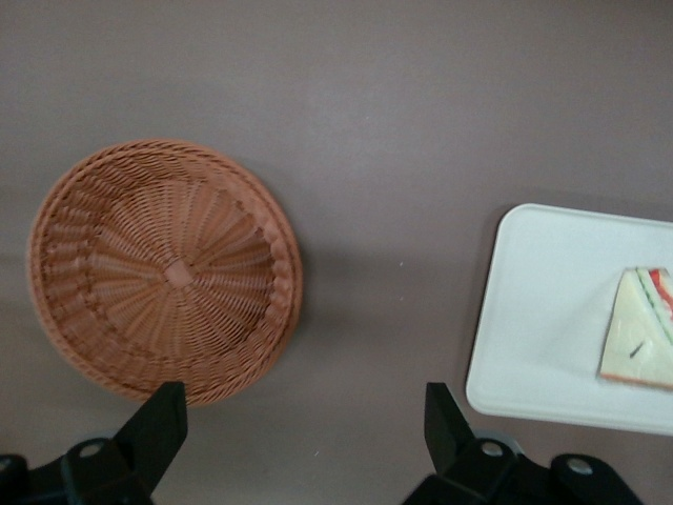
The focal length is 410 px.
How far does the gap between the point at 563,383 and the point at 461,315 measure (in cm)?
16.3

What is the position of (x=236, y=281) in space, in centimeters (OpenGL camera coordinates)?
(-12.0, -2.7, -47.6)

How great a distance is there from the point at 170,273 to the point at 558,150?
0.470m

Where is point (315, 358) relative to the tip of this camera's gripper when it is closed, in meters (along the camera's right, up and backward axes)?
(-0.017, -0.073, -0.345)

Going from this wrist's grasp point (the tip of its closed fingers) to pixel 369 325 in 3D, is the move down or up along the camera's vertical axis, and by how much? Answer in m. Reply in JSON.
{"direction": "down", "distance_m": 0.031}

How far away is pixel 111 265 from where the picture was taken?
0.475 m

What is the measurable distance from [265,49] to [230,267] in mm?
245

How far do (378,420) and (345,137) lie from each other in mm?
354

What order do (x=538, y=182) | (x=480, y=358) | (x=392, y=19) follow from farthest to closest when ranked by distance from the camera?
(x=480, y=358) → (x=538, y=182) → (x=392, y=19)

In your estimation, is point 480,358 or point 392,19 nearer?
point 392,19

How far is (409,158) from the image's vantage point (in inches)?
18.32

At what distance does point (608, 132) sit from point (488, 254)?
7.50 inches

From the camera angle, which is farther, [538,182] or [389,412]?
[389,412]

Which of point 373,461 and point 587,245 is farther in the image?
point 373,461

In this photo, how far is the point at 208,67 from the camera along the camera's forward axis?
44.6 cm

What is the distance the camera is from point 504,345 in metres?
0.505

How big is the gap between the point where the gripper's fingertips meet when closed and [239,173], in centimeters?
30.2

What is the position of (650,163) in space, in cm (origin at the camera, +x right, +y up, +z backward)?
(35.9, 10.9, -46.8)

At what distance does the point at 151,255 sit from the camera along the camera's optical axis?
0.471 meters

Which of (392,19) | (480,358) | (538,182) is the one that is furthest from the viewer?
(480,358)

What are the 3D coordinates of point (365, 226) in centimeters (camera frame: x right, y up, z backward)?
(3.1, 3.7, -47.9)

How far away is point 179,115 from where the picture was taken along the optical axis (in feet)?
1.493

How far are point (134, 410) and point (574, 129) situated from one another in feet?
2.083

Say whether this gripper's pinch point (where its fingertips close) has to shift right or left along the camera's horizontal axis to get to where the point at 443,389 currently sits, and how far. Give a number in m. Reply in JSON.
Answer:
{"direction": "right", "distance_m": 0.048}

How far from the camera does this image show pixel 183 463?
535 mm

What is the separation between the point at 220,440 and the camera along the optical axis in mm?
529

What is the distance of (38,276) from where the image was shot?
431 mm
